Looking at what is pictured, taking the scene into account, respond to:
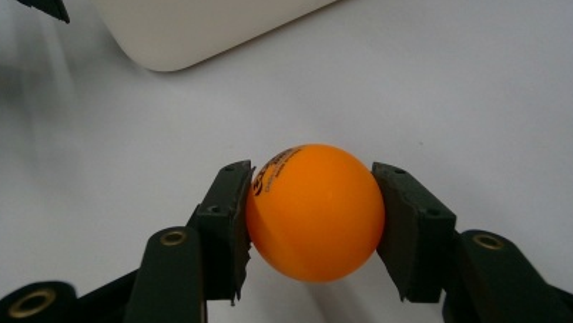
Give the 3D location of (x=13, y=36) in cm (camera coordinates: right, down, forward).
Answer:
(-23.0, -10.6, 25.5)

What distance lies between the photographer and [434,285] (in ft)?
0.240

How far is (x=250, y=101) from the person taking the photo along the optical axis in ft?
0.643

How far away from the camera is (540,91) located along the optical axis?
18.2 centimetres

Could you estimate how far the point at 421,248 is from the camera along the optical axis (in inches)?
2.78

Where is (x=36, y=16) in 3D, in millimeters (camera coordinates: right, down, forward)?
(-223, -130, 270)

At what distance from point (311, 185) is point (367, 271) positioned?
3.10 inches

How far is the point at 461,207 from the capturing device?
149 millimetres

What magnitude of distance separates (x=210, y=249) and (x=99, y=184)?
134 mm

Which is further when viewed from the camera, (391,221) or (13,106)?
(13,106)

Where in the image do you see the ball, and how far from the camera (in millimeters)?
[315,211], 75 millimeters

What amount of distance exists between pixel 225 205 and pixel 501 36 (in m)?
0.231

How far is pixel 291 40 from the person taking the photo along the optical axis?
22.6cm

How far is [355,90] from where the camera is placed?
0.638ft

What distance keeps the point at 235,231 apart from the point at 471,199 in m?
0.127

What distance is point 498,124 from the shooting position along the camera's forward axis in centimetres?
17.2

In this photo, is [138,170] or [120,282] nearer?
[120,282]

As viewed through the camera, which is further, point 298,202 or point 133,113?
point 133,113
